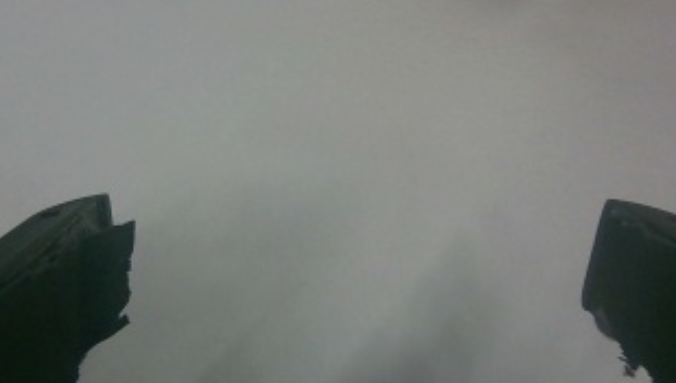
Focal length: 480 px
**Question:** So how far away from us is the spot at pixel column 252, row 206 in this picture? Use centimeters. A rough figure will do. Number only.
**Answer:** 15

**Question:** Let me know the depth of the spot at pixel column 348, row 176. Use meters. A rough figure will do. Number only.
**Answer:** 0.17

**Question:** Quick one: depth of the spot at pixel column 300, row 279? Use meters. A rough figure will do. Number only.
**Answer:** 0.14

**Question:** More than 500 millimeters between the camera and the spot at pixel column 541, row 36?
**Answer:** no

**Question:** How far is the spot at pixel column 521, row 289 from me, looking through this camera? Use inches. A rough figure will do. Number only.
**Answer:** 6

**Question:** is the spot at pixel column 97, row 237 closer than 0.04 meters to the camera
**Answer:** no

